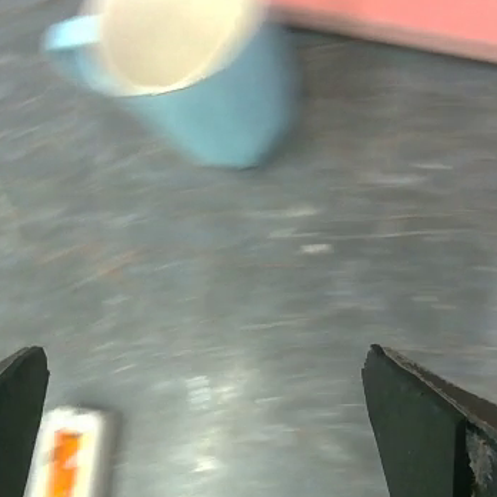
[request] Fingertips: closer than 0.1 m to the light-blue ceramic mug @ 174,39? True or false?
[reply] False.
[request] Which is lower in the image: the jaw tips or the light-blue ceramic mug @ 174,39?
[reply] The jaw tips.
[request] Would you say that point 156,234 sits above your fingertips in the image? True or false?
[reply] True.
